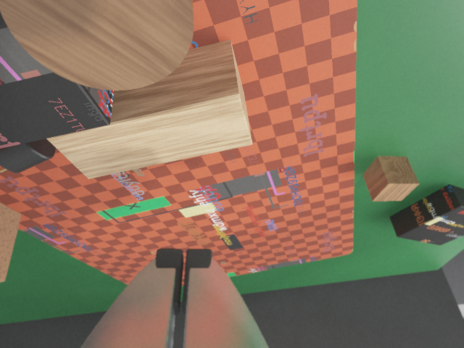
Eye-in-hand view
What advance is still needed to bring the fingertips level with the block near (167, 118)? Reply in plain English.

Looking down the gripper's axis, the fingertips are behind the block near (167, 118) by 0.087 m.

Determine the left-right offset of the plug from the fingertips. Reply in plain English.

The lateral move that lines the hand up with the plug is 0.115 m left.

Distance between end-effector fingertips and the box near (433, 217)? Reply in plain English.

The gap from the gripper tips to the box near (433, 217) is around 0.348 m.

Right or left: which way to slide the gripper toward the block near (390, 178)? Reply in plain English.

To center on the block near (390, 178), the arm must translate right.

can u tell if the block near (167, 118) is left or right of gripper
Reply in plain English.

Relative to my fingers, the block near (167, 118) is on my left.

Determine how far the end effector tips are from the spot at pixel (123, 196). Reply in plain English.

From the end effector fingertips to the spot at pixel (123, 196) it is 0.226 m.

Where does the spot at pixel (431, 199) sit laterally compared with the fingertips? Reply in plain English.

The sideways correction needed to align the end effector with the spot at pixel (431, 199) is 0.234 m right.

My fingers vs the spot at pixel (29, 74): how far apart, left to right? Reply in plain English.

The off-center distance of the spot at pixel (29, 74) from the gripper centerline is 0.064 m left.

